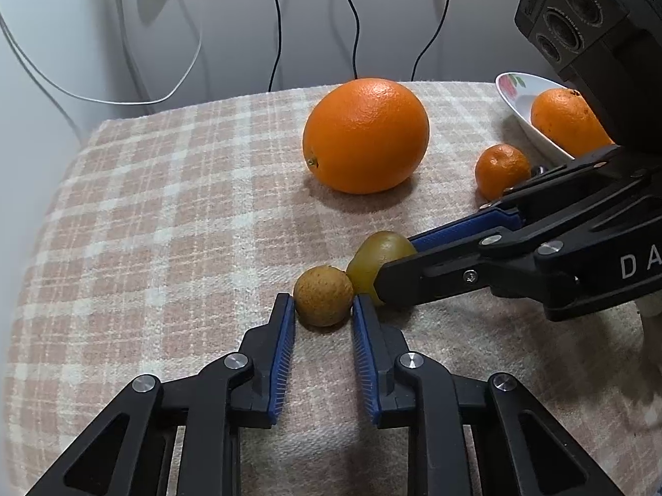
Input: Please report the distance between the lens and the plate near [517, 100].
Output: The plate near [517, 100] sits about 23.6 cm away.
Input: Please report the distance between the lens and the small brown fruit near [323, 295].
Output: The small brown fruit near [323, 295] sits about 11.6 cm away.
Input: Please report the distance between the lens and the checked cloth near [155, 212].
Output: The checked cloth near [155, 212] sits about 16.9 cm away.
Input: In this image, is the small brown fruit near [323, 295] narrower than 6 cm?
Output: yep
